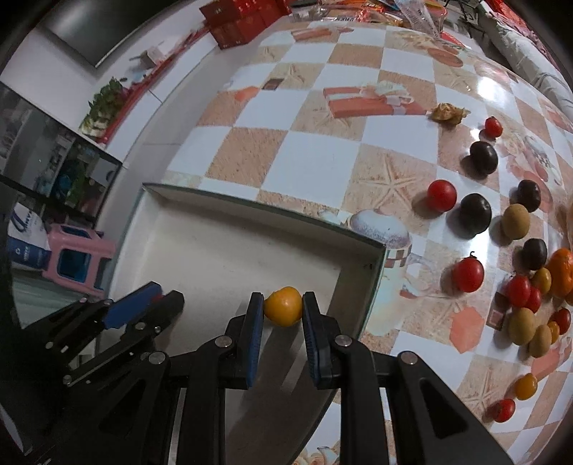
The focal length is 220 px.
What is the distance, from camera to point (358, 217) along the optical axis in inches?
5.67

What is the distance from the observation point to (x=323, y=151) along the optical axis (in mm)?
165

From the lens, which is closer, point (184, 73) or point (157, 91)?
point (157, 91)

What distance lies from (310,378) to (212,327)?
0.080 metres

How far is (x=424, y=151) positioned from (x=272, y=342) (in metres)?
0.185

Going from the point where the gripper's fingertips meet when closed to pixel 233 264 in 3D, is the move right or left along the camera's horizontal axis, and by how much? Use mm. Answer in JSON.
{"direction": "left", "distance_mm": 36}

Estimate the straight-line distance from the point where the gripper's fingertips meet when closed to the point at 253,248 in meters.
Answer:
0.049

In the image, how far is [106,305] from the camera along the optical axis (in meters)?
0.118

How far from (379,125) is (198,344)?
9.21 inches

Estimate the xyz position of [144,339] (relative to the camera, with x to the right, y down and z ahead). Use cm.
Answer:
(-7.6, 5.3, 9.7)

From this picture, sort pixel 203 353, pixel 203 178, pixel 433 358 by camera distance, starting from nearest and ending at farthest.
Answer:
pixel 203 353 < pixel 433 358 < pixel 203 178

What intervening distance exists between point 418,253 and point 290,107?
0.574 ft

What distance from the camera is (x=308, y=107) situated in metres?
0.182

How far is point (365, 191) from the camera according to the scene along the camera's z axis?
14.7 centimetres

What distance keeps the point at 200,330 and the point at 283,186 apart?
13.0 centimetres

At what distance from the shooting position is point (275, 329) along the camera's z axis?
138 mm

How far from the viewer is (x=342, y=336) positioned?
7.7 cm

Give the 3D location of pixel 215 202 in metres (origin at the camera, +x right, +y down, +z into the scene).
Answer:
(-0.049, -0.031, 0.157)

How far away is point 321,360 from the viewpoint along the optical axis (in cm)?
6.7

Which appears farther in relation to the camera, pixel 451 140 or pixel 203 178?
pixel 203 178

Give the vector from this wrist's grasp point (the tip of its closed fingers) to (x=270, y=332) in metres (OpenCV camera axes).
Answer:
(-0.008, 0.022, 0.009)

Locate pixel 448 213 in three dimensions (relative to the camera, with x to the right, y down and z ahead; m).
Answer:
(0.120, -0.022, 0.123)

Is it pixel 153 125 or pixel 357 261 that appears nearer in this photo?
pixel 357 261

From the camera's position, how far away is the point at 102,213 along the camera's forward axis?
119.0 centimetres

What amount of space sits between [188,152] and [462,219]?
0.875 feet

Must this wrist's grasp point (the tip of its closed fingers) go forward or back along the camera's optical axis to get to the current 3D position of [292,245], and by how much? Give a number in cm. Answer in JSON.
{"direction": "forward", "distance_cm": 2.1}

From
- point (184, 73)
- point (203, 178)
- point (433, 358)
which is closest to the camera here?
point (433, 358)
